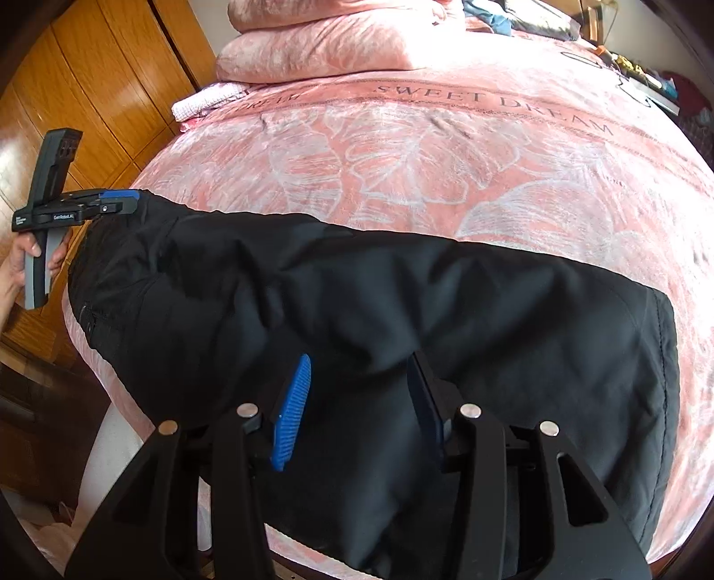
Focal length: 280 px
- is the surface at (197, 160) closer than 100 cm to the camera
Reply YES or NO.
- YES
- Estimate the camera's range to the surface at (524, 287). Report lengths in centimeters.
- Estimated at 13 cm.
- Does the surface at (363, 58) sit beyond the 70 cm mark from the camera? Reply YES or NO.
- NO
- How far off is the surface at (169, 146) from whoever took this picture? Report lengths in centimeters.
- Close to 64 cm.
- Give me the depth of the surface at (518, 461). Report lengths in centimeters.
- It's roughly 6 cm from the lens.
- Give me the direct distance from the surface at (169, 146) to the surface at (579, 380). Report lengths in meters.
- I'd say 1.05 m.
